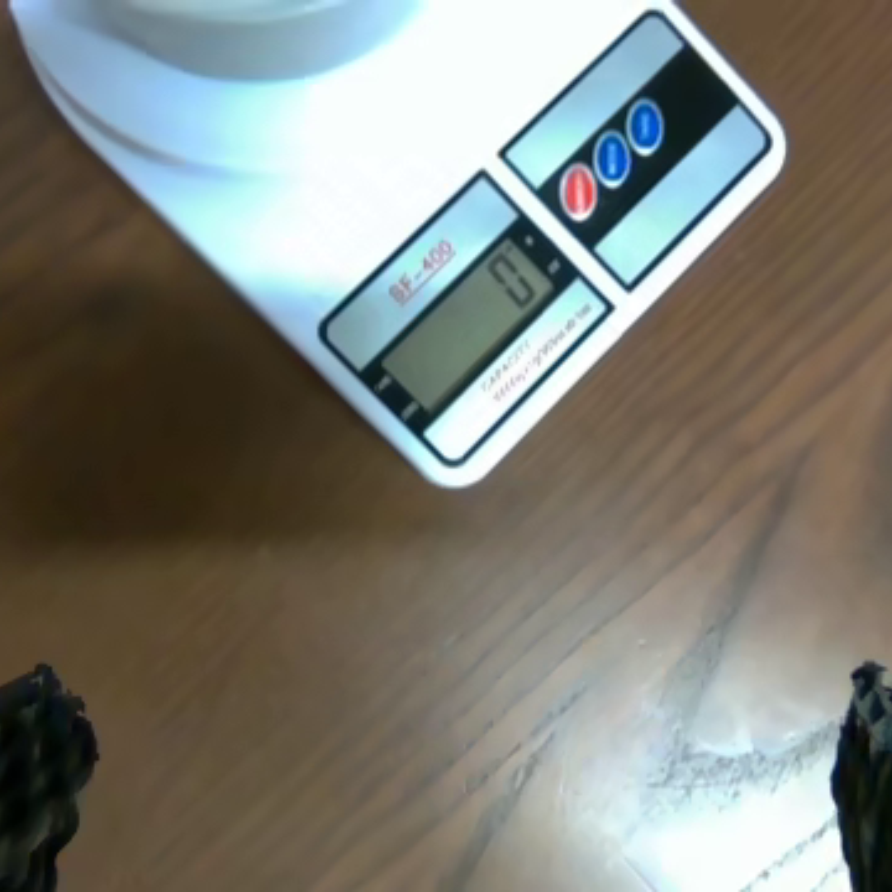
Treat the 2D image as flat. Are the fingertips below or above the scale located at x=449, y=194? below
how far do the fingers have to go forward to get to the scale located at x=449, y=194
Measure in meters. 0.164m
